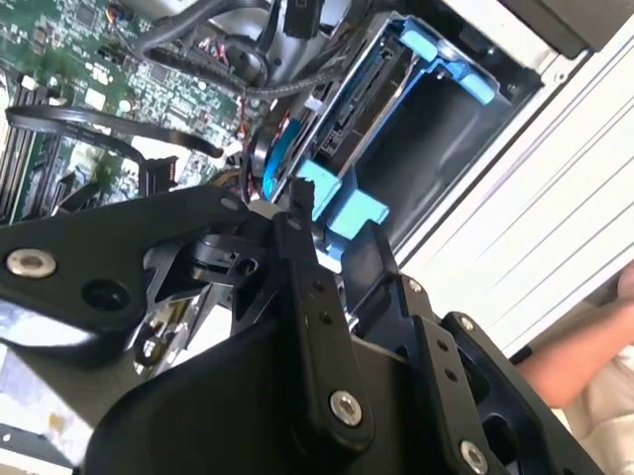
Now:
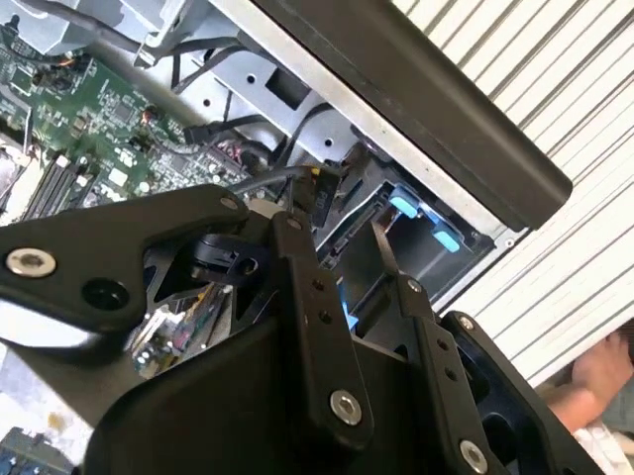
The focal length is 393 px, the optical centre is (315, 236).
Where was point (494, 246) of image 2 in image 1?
[541, 85]
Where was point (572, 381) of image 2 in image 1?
[617, 297]
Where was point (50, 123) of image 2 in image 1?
[7, 40]
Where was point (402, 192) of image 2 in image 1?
[416, 26]
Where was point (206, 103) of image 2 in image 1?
out of view
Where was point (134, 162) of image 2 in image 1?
[109, 79]
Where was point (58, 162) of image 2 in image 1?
[25, 84]
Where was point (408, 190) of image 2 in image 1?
[423, 24]
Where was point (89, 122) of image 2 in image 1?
[51, 33]
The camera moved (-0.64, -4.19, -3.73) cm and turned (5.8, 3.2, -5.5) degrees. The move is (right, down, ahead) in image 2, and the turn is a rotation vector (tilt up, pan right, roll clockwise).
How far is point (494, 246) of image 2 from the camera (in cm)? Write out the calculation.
Same point in image 1: (541, 85)
Lens distortion: small
With the camera's turn undone = (541, 85) rotated by (-5.8, -3.2, 5.5) degrees = (517, 153)
Parallax in y = 153 − 246 = -93 px
Pixels from centre = 153 − 236 = -83 px
Depth = (focal length × move down − pixels from centre × move ahead) / parallax = (393 × (-4.19) − (-83) × (-3.73)) / (-93) = (-1646.67 − 309.59) / (-93) = -1956.26 / (-93) = 21.0 cm
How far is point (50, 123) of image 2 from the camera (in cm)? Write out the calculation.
Same point in image 1: (7, 40)
Lens distortion: small
With the camera's turn undone = (7, 40) rotated by (-5.8, -3.2, 5.5) degrees = (5, 51)
Parallax in y = 51 − 123 = -72 px
Pixels from centre = 51 − 236 = -185 px
Depth = (focal length × move down − pixels from centre × move ahead) / parallax = (393 × (-4.19) − (-185) × (-3.73)) / (-72) = (-1646.67 − 690.05) / (-72) = -2336.72 / (-72) = 32.5 cm
